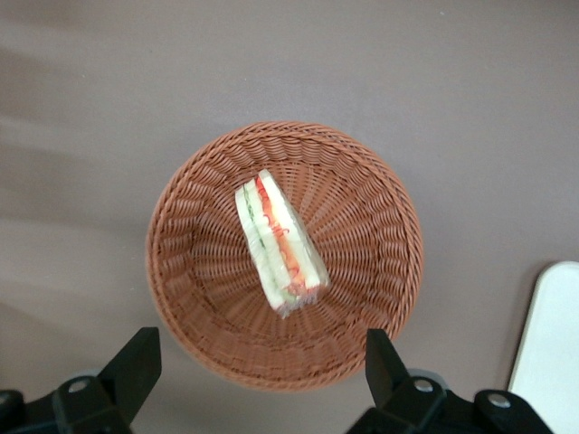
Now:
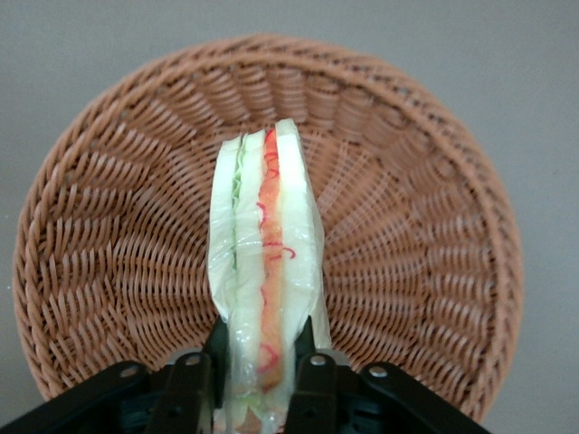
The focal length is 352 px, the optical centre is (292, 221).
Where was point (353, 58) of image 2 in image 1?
[304, 125]
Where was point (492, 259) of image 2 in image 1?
[400, 214]
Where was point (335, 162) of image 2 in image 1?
[307, 177]
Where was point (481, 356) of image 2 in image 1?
[407, 268]
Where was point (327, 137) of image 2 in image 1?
[301, 164]
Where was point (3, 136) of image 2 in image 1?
[115, 201]
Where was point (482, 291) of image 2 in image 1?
[400, 233]
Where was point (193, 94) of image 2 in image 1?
[223, 159]
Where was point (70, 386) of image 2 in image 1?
[186, 330]
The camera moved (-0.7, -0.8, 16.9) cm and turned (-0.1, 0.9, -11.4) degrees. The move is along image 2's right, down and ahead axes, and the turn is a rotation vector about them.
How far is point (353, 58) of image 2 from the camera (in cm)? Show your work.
Same point in image 1: (304, 125)
Lens distortion: small
Without the rotation = (304, 125) rotated by (0.1, -0.9, 11.4) degrees = (317, 128)
Parallax in y = 128 − 58 = 70 px
Pixels from centre = 128 − 221 = -93 px
Depth = (focal length × move down − pixels from centre × move ahead) ÷ parallax = (352 × (-0.8) − (-93) × 16.9) ÷ 70 = (-281.6 − (-1571.7)) ÷ 70 = 1290.1 ÷ 70 = 18.4 cm
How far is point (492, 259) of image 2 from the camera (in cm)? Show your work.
Same point in image 1: (400, 214)
Lens distortion: small
Without the rotation = (400, 214) rotated by (0.1, -0.9, 11.4) degrees = (393, 234)
Parallax in x = 393 − 492 = -99 px
Pixels from centre = 393 − 292 = 101 px
Depth = (focal length × move right − pixels from centre × move ahead) ÷ parallax = (352 × (-0.7) − 101 × 16.9) ÷ (-99) = (-246.4 − 1706.9) ÷ (-99) = -1953.3 ÷ (-99) = 19.7 cm
